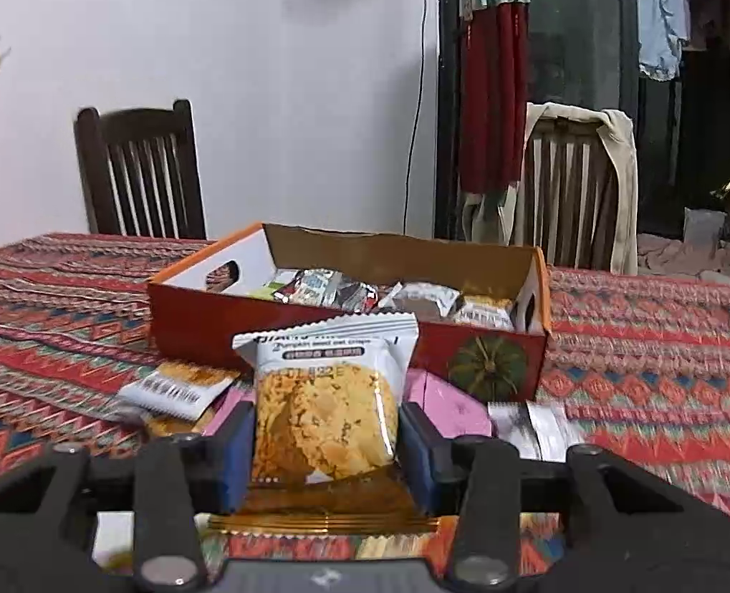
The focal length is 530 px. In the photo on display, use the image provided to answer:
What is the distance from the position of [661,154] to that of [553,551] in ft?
11.748

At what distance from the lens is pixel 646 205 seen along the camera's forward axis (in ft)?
10.565

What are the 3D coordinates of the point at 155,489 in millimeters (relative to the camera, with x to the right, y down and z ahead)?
(-32, 30, 73)

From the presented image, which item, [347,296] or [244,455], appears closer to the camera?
[244,455]

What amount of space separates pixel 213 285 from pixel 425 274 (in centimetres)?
22.8

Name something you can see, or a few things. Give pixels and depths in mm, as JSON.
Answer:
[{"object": "yellow cookie", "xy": [327, 402], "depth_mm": 126}, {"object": "open orange cardboard box", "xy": [213, 309], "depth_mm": 412}]

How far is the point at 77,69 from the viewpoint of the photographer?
0.876m

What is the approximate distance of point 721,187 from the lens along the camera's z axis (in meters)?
3.093

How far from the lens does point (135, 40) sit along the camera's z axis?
1.038 meters

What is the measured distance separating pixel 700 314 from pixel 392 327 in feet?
1.845

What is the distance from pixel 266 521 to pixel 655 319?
0.550 metres

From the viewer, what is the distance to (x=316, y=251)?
0.616m

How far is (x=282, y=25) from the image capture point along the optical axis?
6.006 ft

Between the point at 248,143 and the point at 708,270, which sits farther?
the point at 708,270

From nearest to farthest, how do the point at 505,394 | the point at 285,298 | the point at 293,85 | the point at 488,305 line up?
1. the point at 505,394
2. the point at 285,298
3. the point at 488,305
4. the point at 293,85

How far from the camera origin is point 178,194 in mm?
1252

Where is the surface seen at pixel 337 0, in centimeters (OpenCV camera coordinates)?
(-8.8, -111.4, 177.9)

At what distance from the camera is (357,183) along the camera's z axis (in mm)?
2022
